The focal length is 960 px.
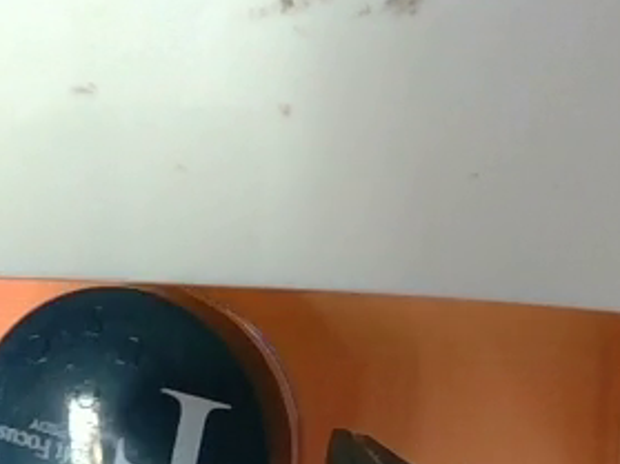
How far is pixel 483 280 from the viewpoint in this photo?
130 mm

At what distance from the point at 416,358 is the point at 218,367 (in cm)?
3.8

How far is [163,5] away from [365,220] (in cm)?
3.9

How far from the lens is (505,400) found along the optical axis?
17.9 centimetres

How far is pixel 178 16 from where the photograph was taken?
130 mm

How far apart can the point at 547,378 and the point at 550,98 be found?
0.200ft

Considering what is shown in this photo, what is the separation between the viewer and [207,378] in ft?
0.559

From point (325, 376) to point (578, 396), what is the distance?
0.045 m

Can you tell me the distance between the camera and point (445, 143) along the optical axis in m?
0.131

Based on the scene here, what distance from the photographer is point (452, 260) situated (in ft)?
0.424

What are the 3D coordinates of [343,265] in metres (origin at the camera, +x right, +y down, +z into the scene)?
(0.004, 0.004, 0.125)

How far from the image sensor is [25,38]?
132 millimetres

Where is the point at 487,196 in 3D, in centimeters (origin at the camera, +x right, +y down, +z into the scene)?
(2.2, -0.4, 13.2)

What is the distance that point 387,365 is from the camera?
0.607 feet

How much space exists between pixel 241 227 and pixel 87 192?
0.021 m

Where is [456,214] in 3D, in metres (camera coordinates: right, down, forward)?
(0.018, -0.002, 0.130)

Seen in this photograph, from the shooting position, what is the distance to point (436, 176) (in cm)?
13.0
